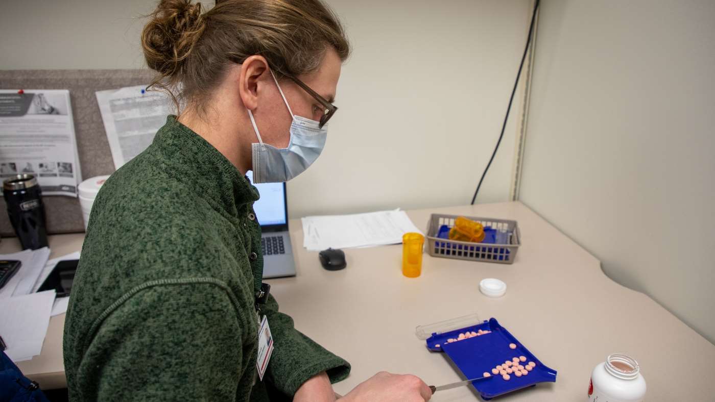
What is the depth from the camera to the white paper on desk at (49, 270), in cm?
114.8
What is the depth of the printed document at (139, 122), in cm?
131.2
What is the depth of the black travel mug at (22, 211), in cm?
121.9
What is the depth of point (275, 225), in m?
1.307
